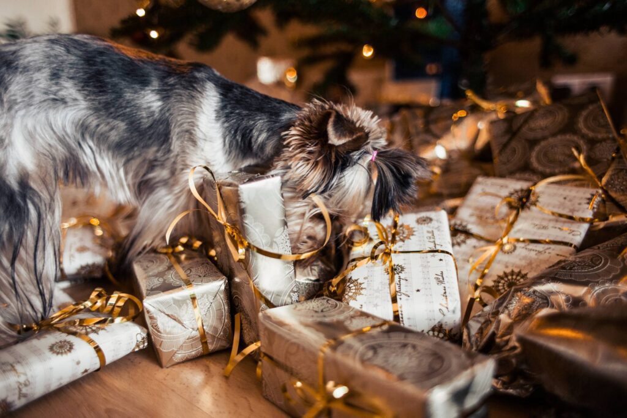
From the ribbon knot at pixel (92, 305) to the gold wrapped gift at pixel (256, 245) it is 0.220 meters.
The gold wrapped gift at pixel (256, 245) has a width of 0.118 meters.
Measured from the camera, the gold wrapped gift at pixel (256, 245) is 0.647 meters away.
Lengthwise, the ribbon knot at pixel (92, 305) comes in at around 0.140 meters.
